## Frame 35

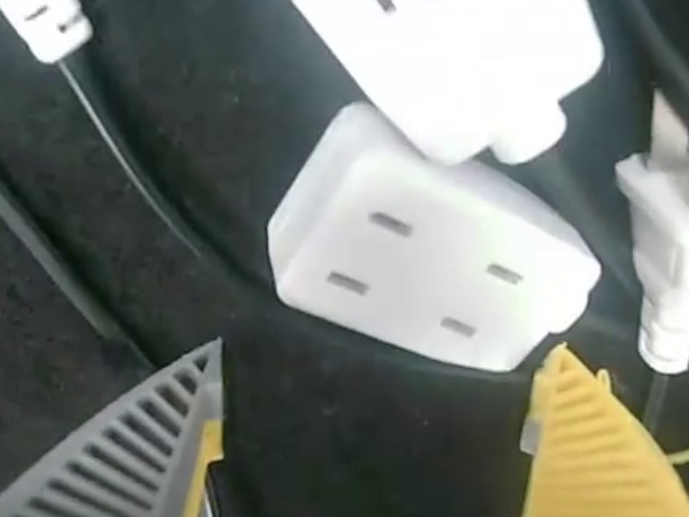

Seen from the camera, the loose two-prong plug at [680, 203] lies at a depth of 105 millimetres.
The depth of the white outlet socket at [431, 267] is 107 millimetres.
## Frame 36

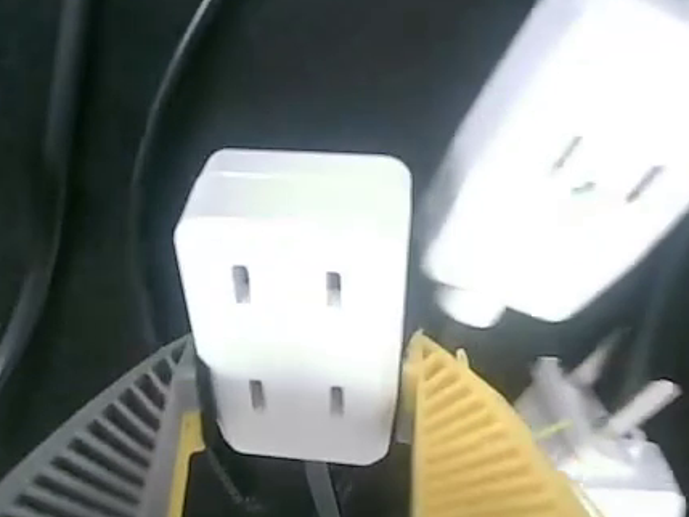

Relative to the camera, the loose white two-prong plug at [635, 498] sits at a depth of 132 millimetres.
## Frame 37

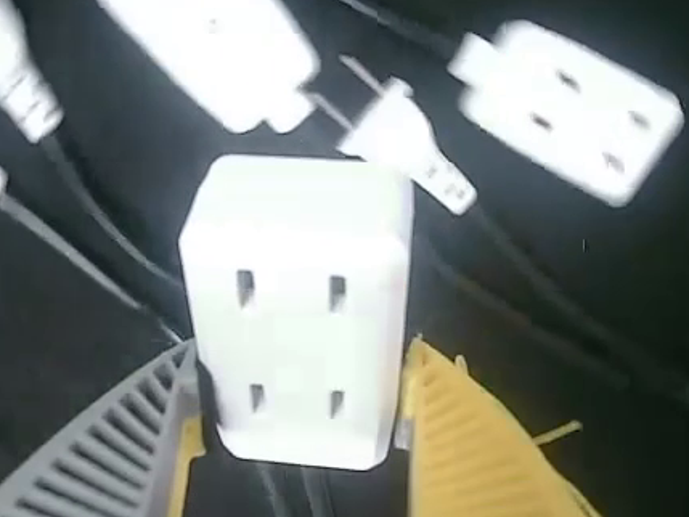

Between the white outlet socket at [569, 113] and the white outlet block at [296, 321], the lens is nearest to the white outlet block.
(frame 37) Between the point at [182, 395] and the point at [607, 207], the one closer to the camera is the point at [182, 395].
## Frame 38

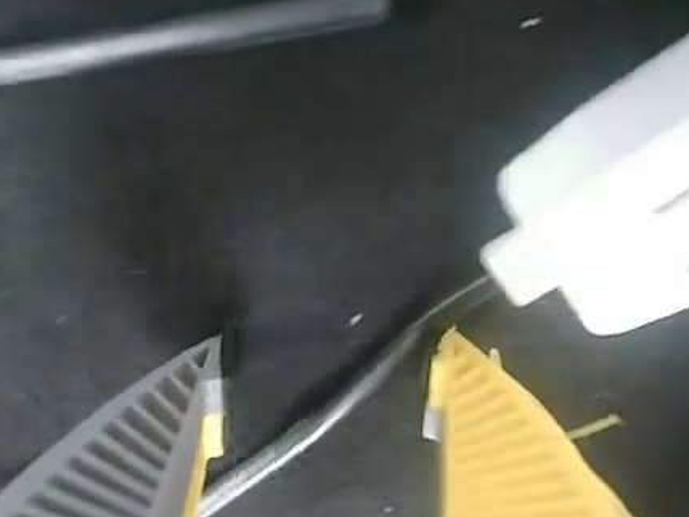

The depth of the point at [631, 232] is 107 millimetres.
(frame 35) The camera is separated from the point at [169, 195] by 121 millimetres.
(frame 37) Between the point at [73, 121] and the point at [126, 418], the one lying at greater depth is the point at [73, 121].
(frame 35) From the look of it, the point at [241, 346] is 137 millimetres from the camera.
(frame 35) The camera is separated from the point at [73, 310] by 135 millimetres.
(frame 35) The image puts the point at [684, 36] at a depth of 104 millimetres.
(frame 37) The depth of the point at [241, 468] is 234 millimetres.
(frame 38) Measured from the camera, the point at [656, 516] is 172 millimetres away.
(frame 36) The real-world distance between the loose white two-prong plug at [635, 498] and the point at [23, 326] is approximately 120 millimetres.
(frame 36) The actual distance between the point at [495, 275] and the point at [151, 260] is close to 65 millimetres.
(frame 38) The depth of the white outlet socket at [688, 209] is 106 millimetres.
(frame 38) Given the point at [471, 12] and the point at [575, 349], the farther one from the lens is the point at [575, 349].
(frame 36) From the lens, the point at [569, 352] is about 141 millimetres away.
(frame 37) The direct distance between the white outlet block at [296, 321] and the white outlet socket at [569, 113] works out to 109 millimetres.
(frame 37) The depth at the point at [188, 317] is 211 millimetres.
